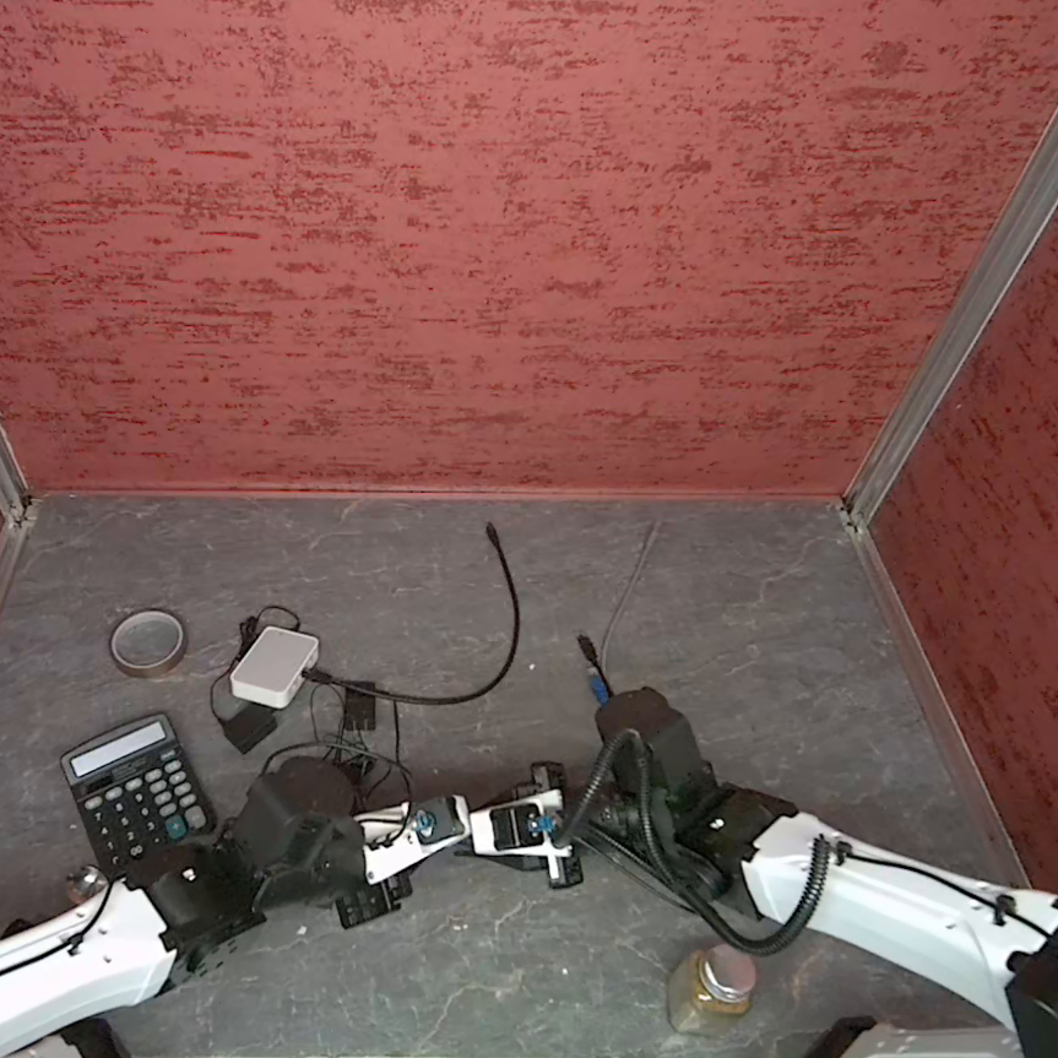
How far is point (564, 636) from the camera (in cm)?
109.2
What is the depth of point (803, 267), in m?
1.006
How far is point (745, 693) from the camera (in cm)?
104.4
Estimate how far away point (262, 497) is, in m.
1.251
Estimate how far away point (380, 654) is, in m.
1.079
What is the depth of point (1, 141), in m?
0.898
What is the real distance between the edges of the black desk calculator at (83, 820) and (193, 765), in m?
0.120
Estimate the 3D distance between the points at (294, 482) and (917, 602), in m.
0.854
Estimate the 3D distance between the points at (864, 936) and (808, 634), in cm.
61.5
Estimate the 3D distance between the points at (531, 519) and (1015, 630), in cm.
57.4
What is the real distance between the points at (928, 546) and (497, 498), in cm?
56.1
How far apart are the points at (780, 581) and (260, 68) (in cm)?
85.5
